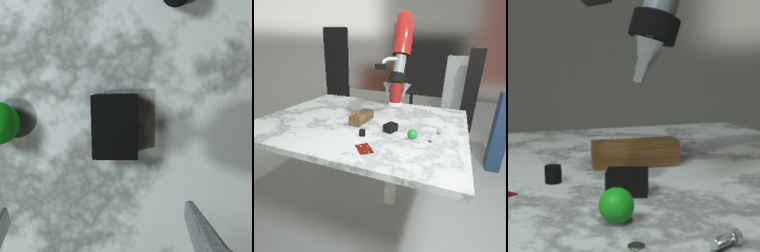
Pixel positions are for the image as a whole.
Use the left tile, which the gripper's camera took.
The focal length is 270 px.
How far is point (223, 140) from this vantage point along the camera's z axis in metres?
0.28

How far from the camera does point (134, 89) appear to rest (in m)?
0.28

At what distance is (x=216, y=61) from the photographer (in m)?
0.27

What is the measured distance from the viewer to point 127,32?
266 mm

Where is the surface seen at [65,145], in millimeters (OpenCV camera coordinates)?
(-65, 21, 286)

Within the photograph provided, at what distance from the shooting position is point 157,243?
0.30 metres

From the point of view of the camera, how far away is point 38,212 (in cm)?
30.0

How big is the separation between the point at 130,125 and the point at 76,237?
0.15m

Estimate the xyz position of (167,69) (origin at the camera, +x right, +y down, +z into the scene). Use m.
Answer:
(0.042, -0.057, 0.270)

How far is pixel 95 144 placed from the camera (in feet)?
0.81

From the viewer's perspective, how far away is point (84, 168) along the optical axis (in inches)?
11.41
